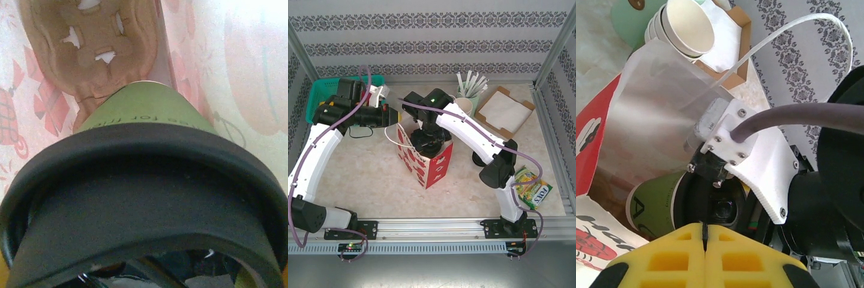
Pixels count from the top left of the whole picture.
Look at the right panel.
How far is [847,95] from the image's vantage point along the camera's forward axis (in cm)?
8.6

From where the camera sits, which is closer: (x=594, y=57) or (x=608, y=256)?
(x=608, y=256)

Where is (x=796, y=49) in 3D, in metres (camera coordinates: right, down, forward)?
(0.223, -0.277, 0.739)

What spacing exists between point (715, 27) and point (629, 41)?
25.2 centimetres

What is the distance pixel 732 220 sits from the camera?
0.724 feet

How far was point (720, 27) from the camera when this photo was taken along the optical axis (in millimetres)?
625

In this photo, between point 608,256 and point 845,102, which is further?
point 608,256

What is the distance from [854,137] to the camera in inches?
3.06

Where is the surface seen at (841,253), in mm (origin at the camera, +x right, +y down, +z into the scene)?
(70, 63, 145)

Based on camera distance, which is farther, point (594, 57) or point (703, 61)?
point (703, 61)

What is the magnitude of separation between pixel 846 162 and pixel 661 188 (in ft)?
0.59

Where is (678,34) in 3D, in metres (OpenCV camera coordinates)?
(-0.061, -0.161, 0.361)

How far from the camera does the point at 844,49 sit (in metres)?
0.67

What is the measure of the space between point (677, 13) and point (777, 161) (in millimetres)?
292

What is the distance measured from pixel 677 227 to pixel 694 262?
14.3 centimetres

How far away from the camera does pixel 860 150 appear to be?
0.08 m

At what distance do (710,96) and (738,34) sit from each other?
0.54 meters

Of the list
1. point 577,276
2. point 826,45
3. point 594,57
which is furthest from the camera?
point 826,45

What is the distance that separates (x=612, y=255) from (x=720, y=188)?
0.12m

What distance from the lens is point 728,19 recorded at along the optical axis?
2.153 ft

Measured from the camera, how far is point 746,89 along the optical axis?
0.69m

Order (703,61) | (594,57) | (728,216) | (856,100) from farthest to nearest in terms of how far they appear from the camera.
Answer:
(703,61) > (594,57) > (728,216) > (856,100)

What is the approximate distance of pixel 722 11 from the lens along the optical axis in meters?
0.65
